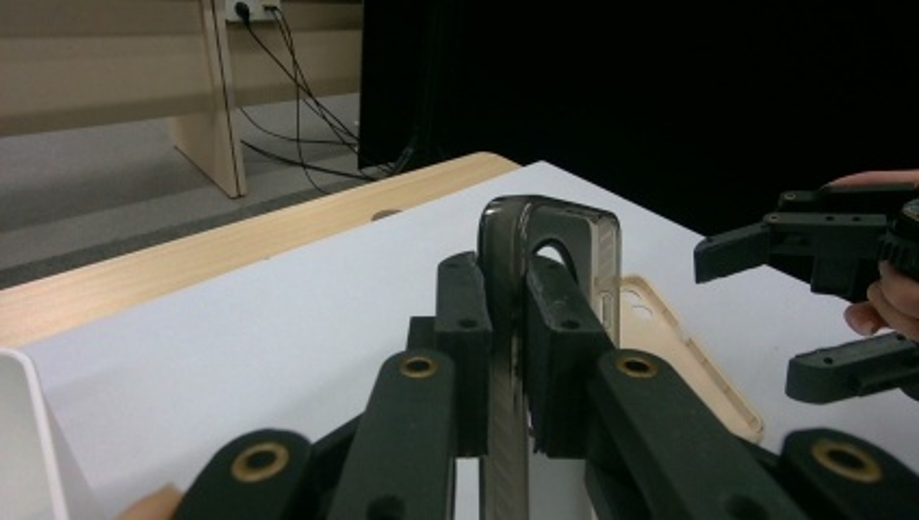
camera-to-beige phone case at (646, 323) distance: 388 mm
